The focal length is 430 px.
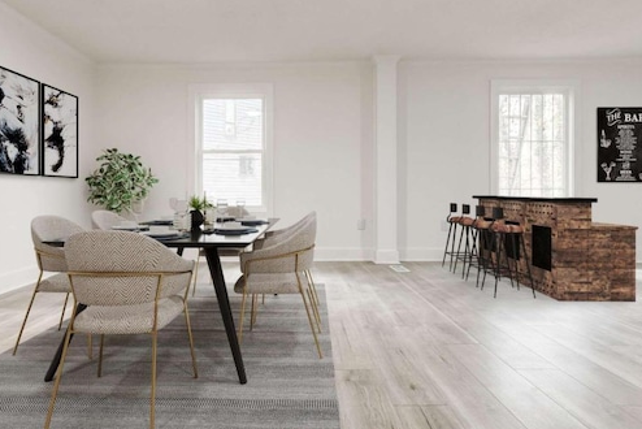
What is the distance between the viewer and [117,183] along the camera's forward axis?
6.15 meters

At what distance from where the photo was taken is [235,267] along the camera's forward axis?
6.13 meters

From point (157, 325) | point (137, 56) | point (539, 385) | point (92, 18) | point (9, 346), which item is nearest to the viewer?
point (157, 325)

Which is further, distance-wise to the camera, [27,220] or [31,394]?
[27,220]

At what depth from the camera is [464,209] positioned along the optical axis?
529 cm

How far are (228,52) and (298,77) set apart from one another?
1097 millimetres

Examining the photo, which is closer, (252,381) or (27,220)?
(252,381)

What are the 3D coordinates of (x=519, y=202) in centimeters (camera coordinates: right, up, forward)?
(225, 14, 489)

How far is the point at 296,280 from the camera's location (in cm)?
273

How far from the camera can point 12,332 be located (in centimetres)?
317

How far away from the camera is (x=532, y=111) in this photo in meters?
6.60

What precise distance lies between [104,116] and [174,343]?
5060 mm

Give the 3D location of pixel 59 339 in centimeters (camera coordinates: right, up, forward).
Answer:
(-176, -84, 297)

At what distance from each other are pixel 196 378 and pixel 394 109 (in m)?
4.94

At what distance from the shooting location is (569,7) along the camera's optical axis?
4.58 m

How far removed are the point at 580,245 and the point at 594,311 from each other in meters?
0.66

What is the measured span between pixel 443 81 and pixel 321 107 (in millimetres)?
1896

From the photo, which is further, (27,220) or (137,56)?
(137,56)

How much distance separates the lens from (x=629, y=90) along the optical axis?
641 centimetres

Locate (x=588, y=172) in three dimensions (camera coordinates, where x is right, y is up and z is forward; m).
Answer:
(4.03, 0.64, 6.47)

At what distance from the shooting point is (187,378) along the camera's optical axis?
2.32 metres

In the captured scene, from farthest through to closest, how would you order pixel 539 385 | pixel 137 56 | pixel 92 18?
pixel 137 56 → pixel 92 18 → pixel 539 385

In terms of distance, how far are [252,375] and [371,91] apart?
5.12 m
